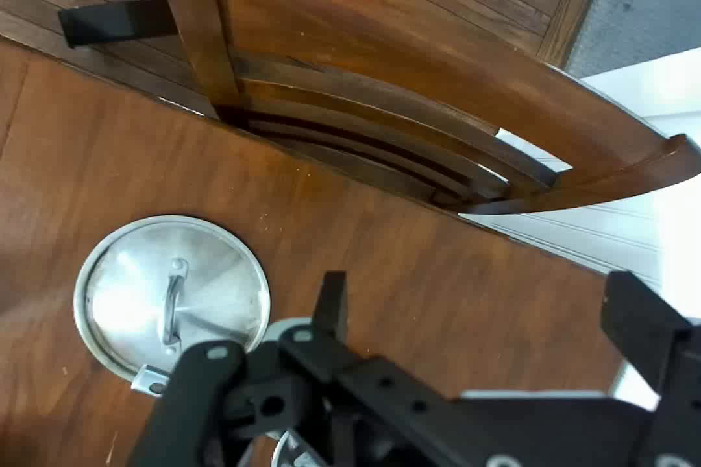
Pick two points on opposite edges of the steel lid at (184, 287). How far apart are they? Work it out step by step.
Real size ≈ 19.3 cm
Edges: (75, 317), (260, 267)
Size in pixels = √((260 − 75)² + (317 − 267)²) = 192 px
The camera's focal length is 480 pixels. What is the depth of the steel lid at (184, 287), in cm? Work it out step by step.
Depth = focal length × real size / size in pixels = 480 × 19.3 / 192 = 48.2 cm
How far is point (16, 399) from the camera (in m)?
0.498
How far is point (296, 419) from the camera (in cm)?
11.5
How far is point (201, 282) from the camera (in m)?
0.512
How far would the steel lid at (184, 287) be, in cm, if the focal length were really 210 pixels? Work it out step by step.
Depth = focal length × real size / size in pixels = 210 × 19.3 / 192 = 21.1 cm
